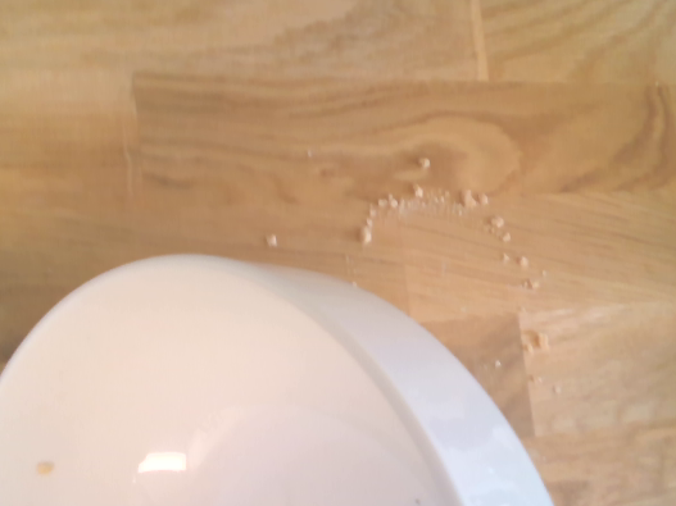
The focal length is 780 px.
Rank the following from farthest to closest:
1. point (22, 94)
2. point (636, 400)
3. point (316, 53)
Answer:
point (636, 400)
point (316, 53)
point (22, 94)

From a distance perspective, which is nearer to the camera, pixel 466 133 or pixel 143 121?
pixel 143 121

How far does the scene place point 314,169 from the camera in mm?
302

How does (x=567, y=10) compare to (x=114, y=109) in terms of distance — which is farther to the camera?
(x=567, y=10)

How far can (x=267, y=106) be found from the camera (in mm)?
298

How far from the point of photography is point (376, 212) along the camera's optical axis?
30.8cm

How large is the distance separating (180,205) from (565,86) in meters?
0.181

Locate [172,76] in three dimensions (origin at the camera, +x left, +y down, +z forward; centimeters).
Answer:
(6.1, -6.5, 28.7)

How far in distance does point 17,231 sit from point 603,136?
9.78 inches

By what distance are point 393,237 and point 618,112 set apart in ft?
0.427

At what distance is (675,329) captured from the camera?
35.0cm

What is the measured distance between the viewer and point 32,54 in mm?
271

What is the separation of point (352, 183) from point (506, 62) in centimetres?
9.4

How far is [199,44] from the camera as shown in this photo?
29.3cm

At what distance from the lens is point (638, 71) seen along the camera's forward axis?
366 mm

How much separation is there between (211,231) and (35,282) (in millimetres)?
62

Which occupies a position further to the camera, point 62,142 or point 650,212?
point 650,212

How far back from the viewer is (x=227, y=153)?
0.290 metres

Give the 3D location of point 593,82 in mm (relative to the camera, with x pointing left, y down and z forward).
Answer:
(-115, -77, 356)

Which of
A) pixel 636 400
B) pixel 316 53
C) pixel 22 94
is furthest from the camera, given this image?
pixel 636 400

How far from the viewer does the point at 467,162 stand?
32.6cm

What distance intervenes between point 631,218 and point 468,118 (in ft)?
0.292

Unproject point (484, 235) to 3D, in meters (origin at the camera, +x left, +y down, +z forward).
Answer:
(-0.061, -0.007, 0.323)
